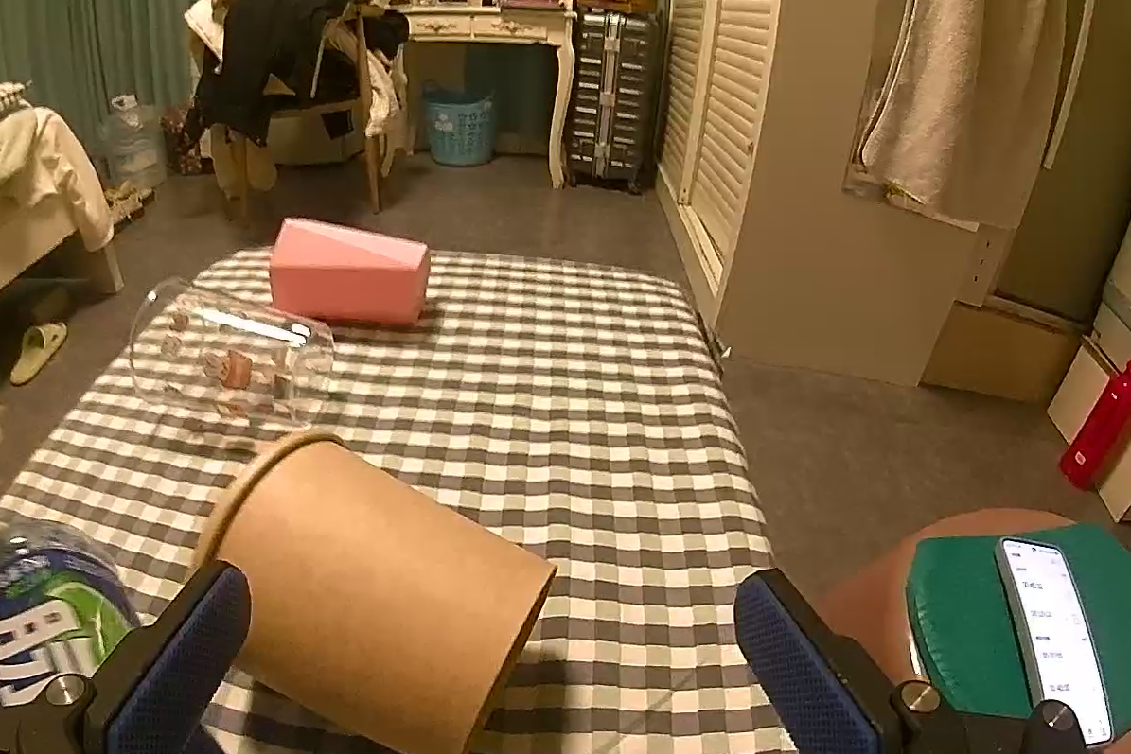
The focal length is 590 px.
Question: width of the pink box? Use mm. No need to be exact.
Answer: 57 millimetres

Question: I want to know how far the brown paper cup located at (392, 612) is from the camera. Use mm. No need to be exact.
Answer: 136 millimetres

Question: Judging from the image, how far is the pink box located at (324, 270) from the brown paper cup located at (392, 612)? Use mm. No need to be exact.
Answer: 256 millimetres

